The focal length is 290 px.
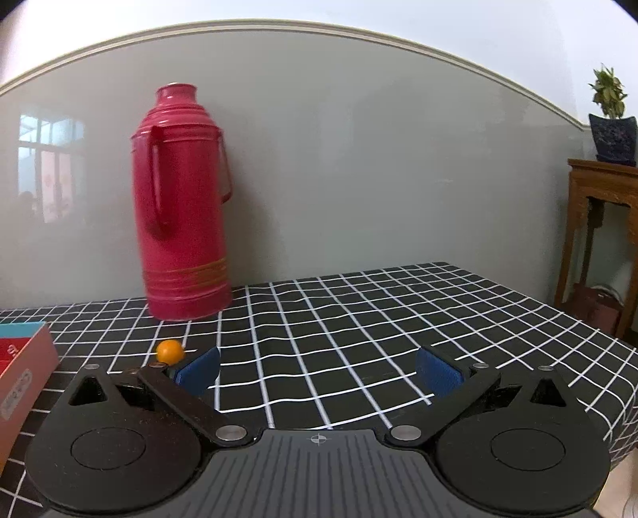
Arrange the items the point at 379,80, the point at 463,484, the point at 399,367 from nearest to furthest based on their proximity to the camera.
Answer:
the point at 463,484
the point at 399,367
the point at 379,80

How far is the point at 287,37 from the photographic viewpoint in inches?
18.41

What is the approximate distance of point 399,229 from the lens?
0.643 metres

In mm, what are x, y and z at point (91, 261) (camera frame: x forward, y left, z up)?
(470, 455, 28)

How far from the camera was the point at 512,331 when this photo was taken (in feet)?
1.136

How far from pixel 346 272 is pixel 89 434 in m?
0.598

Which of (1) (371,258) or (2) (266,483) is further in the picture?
(1) (371,258)

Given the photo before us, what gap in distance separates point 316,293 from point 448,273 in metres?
0.298

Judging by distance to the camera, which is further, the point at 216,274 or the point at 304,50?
the point at 304,50

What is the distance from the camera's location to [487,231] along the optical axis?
0.725 m

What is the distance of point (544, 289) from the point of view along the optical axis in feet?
2.935

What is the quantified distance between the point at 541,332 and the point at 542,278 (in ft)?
2.452

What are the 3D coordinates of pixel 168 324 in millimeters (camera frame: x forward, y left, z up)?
(400, 222, -72)

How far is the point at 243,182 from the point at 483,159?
2.014 feet

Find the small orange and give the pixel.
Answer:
(170, 350)

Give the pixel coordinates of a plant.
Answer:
[609, 95]

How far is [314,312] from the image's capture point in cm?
44.1

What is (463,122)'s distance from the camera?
2.047 feet

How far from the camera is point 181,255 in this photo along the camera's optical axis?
39.3 centimetres
